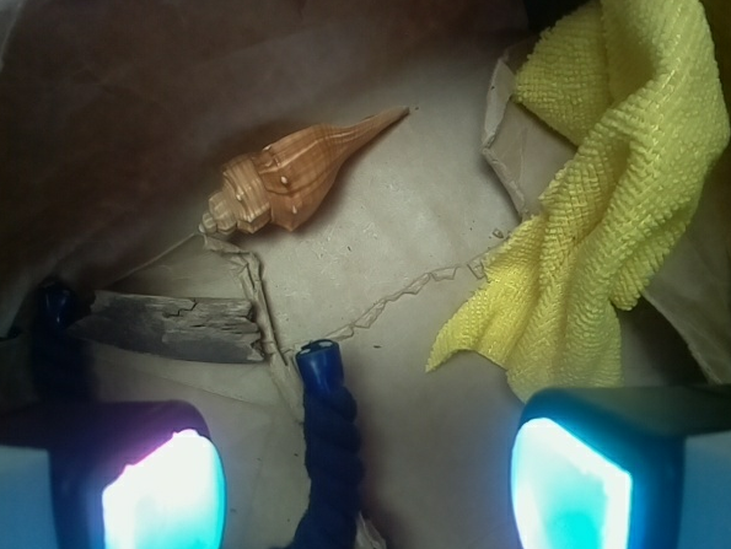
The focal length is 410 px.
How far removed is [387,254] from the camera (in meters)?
0.150

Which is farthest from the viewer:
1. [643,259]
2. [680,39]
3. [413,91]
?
[413,91]

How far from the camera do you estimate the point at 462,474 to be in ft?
0.469

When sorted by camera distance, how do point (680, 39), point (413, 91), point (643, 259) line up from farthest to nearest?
point (413, 91) → point (643, 259) → point (680, 39)

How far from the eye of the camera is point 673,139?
0.263 ft

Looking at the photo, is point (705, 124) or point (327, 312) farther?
point (327, 312)

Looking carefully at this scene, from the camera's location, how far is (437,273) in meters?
0.149

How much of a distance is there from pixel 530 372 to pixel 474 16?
116mm

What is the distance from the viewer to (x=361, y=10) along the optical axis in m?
0.112

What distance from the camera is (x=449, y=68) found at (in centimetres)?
13.8

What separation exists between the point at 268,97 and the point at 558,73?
84 millimetres

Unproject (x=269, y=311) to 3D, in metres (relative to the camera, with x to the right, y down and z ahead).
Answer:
(-0.035, 0.013, 0.147)

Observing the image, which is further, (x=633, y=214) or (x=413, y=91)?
(x=413, y=91)

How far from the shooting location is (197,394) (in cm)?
14.4

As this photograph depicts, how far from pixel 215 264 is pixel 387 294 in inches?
2.50

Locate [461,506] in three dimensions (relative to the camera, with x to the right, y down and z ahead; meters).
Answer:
(0.035, 0.084, 0.142)

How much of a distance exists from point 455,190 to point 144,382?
0.133m

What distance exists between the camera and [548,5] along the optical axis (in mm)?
120

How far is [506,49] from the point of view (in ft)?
0.421

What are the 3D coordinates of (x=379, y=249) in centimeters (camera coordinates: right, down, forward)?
(0.5, -0.9, 15.0)

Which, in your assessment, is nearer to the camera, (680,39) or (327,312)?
(680,39)

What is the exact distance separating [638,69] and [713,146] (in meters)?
0.023

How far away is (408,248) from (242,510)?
0.114m
